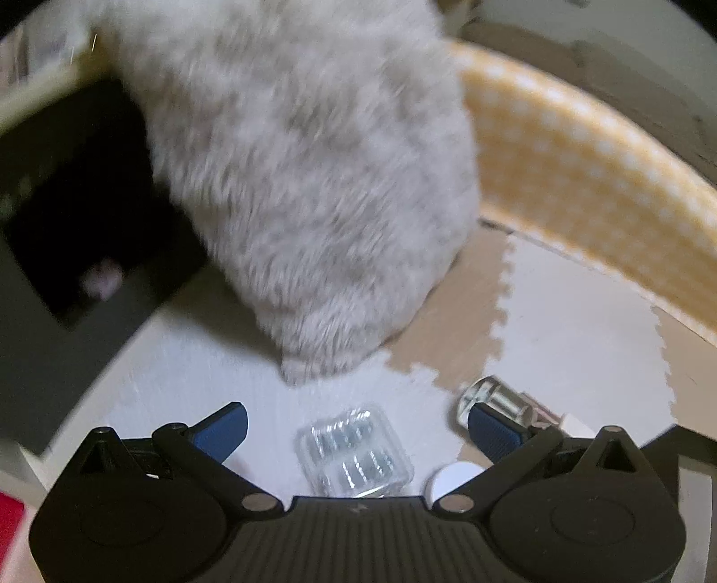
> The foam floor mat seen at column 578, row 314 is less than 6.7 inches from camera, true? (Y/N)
N
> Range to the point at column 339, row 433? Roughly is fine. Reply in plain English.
Relative to the camera, the point at column 339, row 433 sits at a depth of 10 inches.
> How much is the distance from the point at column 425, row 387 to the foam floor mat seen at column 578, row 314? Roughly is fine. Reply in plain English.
Taking depth into account, the point at column 425, row 387 and the foam floor mat seen at column 578, row 314 are 10 inches apart.
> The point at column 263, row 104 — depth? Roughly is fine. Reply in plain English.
Measured from the camera, the point at column 263, row 104 is 6 inches away.
